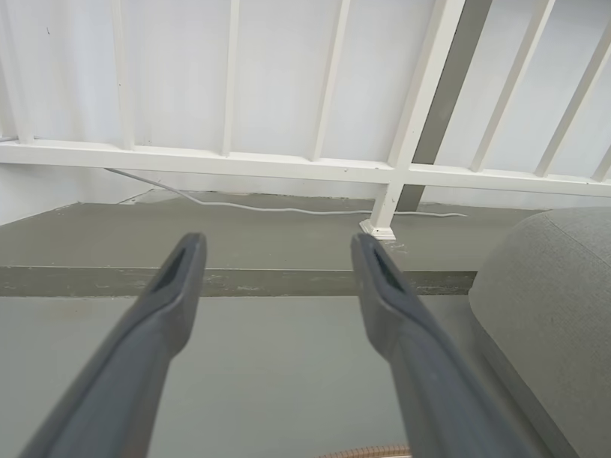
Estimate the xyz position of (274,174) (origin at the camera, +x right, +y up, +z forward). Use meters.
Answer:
(-0.065, 0.116, 0.773)

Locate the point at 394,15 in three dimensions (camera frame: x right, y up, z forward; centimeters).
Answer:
(21.5, 51.7, 89.8)

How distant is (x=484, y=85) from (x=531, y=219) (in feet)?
1.683

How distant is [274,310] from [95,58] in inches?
25.54

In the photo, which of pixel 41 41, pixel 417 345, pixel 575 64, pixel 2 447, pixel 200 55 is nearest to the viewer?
pixel 417 345

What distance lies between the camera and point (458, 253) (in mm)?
926

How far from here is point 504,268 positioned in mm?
640

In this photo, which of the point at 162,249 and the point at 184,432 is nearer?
the point at 184,432

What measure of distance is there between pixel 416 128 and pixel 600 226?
0.368 metres

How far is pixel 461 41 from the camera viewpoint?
899 mm

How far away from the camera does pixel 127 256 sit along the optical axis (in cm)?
70.4

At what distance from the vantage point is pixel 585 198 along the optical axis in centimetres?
110.0

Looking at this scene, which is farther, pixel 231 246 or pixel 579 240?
pixel 231 246

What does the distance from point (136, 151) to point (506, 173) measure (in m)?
0.846

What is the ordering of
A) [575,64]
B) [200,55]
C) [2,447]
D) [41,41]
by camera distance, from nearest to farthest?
[2,447] < [41,41] < [200,55] < [575,64]

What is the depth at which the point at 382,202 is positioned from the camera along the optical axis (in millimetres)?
886

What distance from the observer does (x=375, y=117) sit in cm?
103.5

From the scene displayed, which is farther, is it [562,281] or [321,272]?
[321,272]

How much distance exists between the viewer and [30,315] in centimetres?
62.5

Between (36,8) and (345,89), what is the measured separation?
2.288 feet

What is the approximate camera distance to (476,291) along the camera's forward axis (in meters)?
0.704

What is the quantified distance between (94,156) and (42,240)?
211 millimetres

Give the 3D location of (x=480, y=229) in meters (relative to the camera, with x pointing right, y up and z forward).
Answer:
(0.476, 0.001, 1.056)
